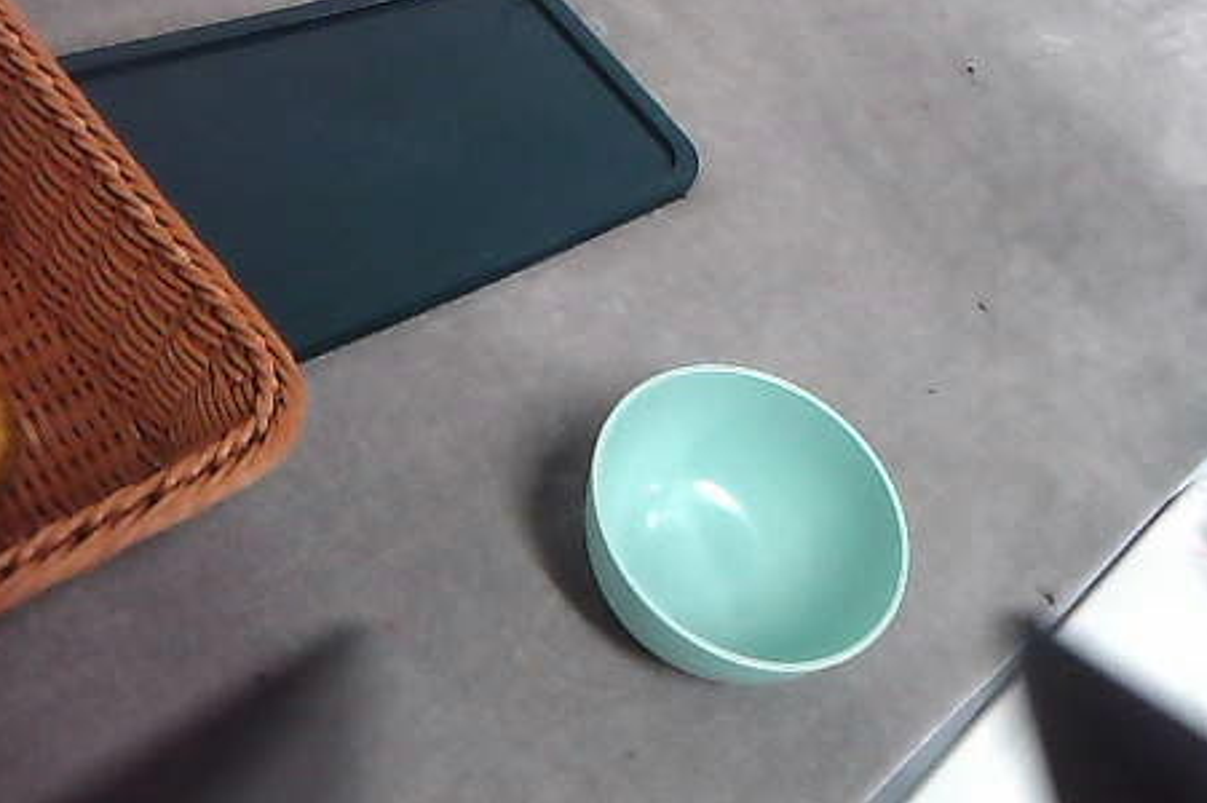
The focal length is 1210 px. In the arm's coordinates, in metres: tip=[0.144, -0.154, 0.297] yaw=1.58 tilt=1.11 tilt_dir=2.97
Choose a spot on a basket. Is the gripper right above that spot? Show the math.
Basket: at (116, 317)
Going straight down, the gripper lands: below the picture
Error right in the picture ≈ -0.122 m
Error up in the picture ≈ 0.217 m
Picture right, in the arm's axes = (cos(yaw), sin(yaw)) = (cos(1.58), sin(1.58)) = (-0.009, 1.000)
Picture up, in the arm's axes = (-sin(yaw), cos(yaw)) = (-1.000, -0.009)
Move = error right · picture right + error up · picture up = -0.122 · (-0.009, 1.000) + 0.217 · (-1.000, -0.009) = (-0.216, -0.124) m
Target = tip + move = (0.144, -0.154) + (-0.216, -0.124) = (-0.072, -0.278) m
Length of the move = √((-0.216)² + (-0.124)²) = 0.249 m
Lined up (within 0.02 m)? 0.249 ≥ 0.02, so no
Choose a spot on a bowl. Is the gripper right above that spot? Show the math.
Bowl: at (753, 528)
Going straight down, the gripper lands: below the picture
Error right in the picture ≈ 0.115 m
Error up in the picture ≈ 0.204 m
Picture right, in the arm's axes = (cos(yaw), sin(yaw)) = (cos(1.58), sin(1.58)) = (-0.009, 1.000)
Picture up, in the arm's axes = (-sin(yaw), cos(yaw)) = (-1.000, -0.009)
Move = error right · picture right + error up · picture up = 0.115 · (-0.009, 1.000) + 0.204 · (-1.000, -0.009) = (-0.205, 0.113) m
Target = tip + move = (0.144, -0.154) + (-0.205, 0.113) = (-0.061, -0.041) m
Length of the move = √((-0.205)² + 0.113²) = 0.234 m
Lined up (within 0.02 m)? 0.234 ≥ 0.02, so no
